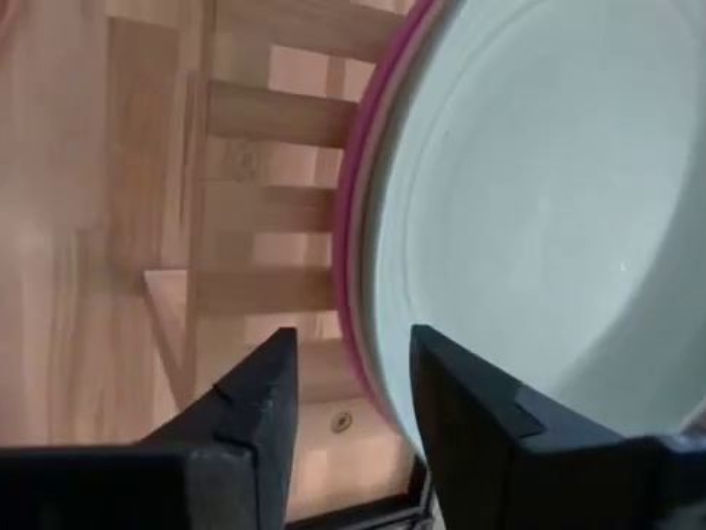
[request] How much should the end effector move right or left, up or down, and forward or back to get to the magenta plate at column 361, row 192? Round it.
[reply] 0 cm right, 3 cm up and 2 cm forward.
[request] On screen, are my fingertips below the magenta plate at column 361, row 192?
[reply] Yes.
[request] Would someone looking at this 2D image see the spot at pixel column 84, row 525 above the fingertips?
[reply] No.
